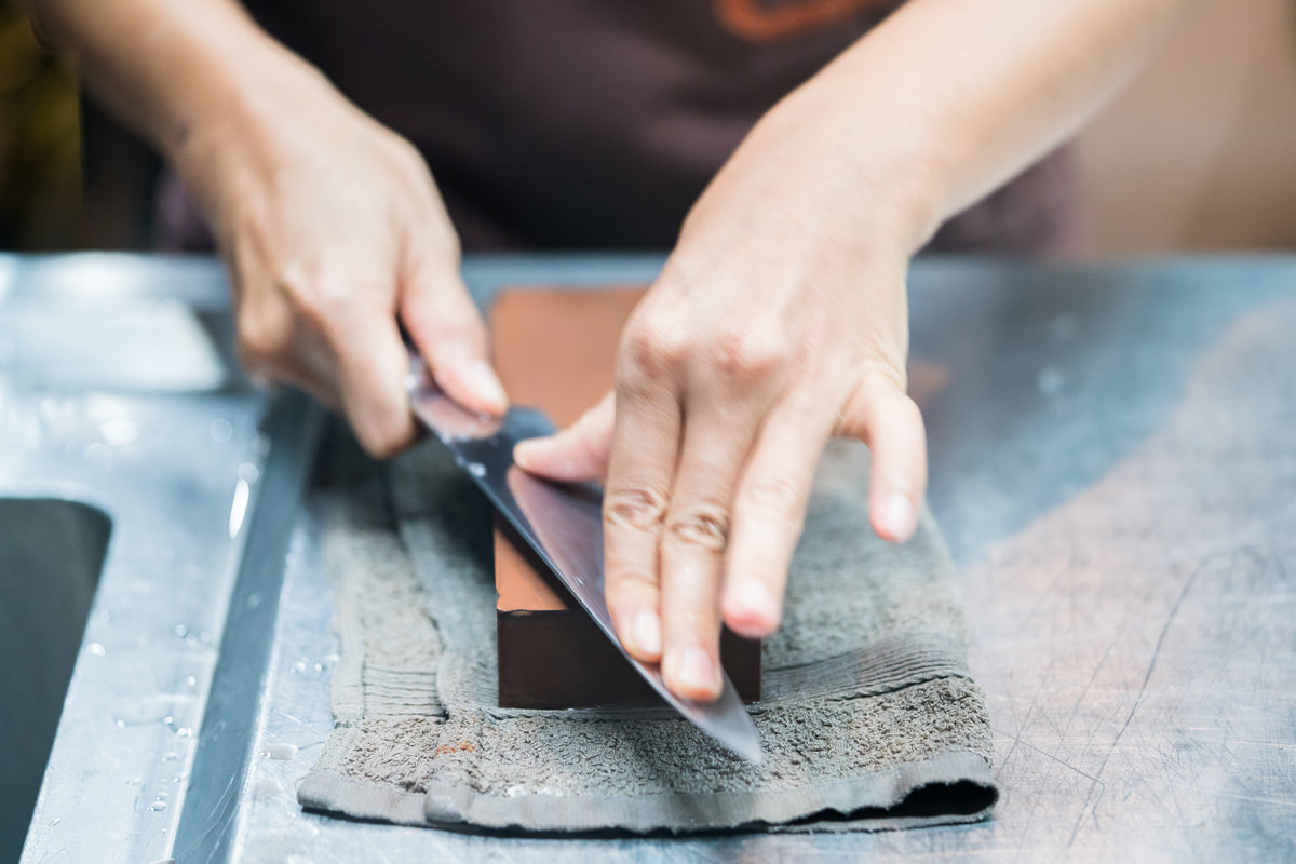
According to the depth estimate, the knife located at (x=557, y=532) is sixteen inches from the camera.
